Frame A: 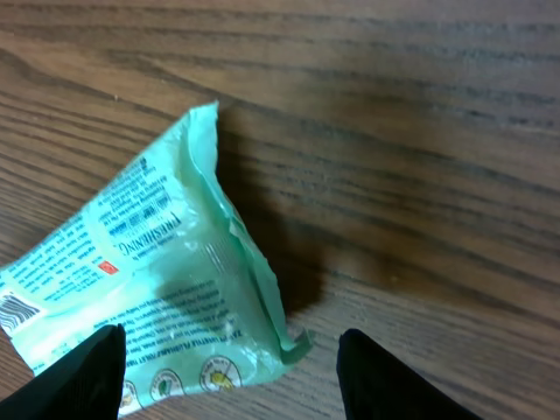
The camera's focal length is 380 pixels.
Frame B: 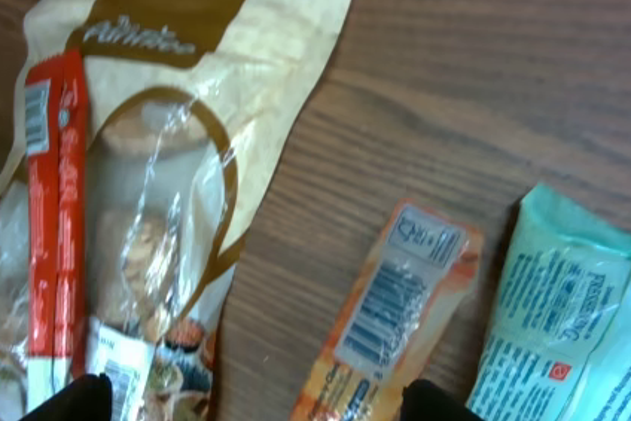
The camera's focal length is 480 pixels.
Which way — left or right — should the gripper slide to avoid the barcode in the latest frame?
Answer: right
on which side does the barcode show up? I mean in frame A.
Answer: left
